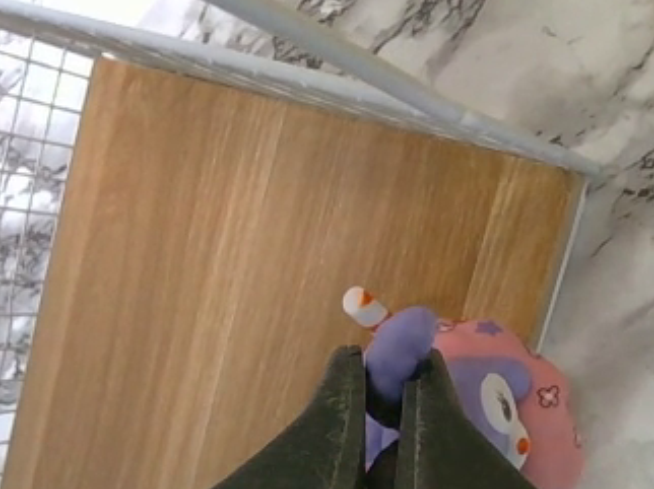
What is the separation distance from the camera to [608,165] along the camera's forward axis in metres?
0.200

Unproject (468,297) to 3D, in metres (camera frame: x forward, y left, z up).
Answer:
(0.208, -0.037, -0.014)

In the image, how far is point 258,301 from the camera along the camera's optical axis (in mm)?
249

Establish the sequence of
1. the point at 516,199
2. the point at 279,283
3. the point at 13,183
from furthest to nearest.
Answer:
the point at 13,183 > the point at 279,283 > the point at 516,199

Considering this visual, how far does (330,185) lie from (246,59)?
2.65 inches

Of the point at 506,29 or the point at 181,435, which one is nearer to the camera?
the point at 506,29

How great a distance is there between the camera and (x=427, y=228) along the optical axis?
8.52 inches

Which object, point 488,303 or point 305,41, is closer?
point 305,41

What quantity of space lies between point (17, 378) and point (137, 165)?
11.5 centimetres

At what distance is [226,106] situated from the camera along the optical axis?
263 mm

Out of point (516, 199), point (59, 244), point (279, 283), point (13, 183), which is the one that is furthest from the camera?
point (13, 183)

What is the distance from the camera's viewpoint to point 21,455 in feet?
1.022

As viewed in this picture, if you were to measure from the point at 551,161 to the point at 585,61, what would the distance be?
0.041m

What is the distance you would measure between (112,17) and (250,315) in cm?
14.1

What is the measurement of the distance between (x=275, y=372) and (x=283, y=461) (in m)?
0.150

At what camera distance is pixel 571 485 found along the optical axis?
18.0 centimetres

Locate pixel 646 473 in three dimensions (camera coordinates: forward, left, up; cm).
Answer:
(18.9, -8.0, -5.7)

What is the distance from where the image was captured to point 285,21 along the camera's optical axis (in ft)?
0.327

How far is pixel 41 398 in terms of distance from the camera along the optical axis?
1.008ft

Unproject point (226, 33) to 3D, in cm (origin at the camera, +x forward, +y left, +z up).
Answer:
(28.4, 3.4, 7.3)

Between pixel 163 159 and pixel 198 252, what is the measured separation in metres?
0.036

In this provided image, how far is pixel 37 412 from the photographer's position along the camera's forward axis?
30.7 centimetres

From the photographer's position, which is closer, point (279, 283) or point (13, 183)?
point (279, 283)
